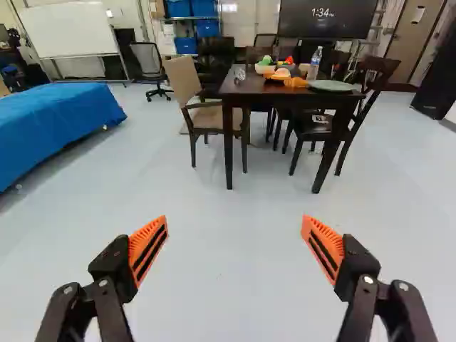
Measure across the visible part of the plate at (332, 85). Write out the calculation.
Physical size ≈ 24.2 cm
Opposite edges: (308, 83), (355, 88)
Size in the image = sqrt((355 - 308)^2 + (88 - 83)^2) = 47 px
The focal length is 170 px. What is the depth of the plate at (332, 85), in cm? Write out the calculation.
Distance = focal length * physical size / size in the image = 170 * 24.2 / 47 = 87.5 cm
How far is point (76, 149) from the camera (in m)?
1.854
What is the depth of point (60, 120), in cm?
161.8
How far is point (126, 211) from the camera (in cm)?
120.0
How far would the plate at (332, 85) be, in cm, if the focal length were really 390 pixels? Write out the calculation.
Distance = focal length * physical size / size in the image = 390 * 24.2 / 47 = 200.8 cm
